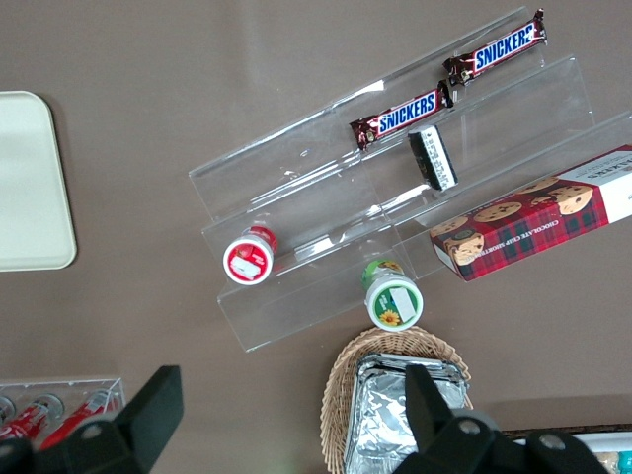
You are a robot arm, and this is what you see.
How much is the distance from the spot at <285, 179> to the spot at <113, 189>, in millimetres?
255 mm

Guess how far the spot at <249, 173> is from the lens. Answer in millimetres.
565 mm

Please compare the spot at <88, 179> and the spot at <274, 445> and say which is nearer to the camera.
The spot at <88, 179>

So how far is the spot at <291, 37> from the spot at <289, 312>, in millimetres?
368 mm

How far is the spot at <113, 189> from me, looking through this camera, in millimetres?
578 mm

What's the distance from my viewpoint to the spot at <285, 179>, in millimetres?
564 mm

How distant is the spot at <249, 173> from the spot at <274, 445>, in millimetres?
461 mm

